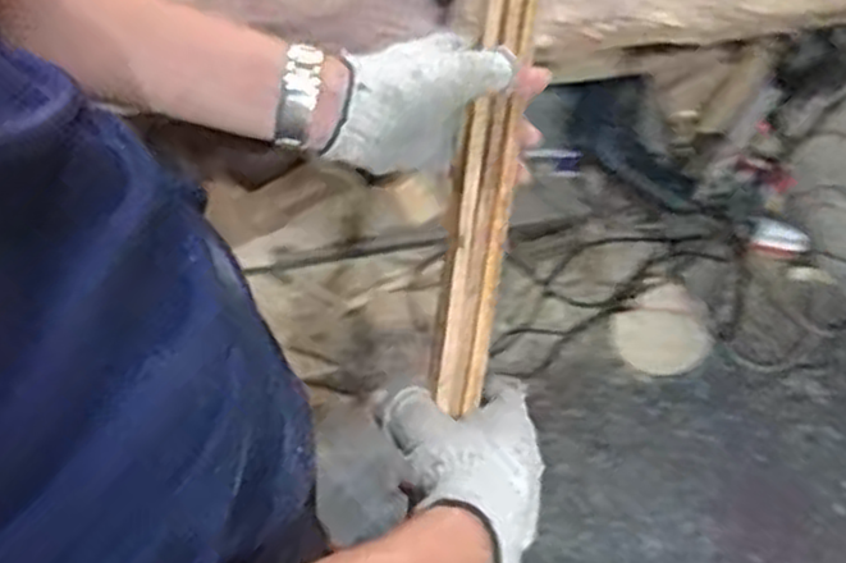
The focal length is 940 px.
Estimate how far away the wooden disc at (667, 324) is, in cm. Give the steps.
Opposite edges: (608, 337), (713, 338)
Real size ≈ 16.6 cm
Size in the image = √((713 - 608)² + (338 - 337)²) = 105 px
Depth = focal length × real size / size in the image = 940 × 16.6 / 105 = 148.6 cm
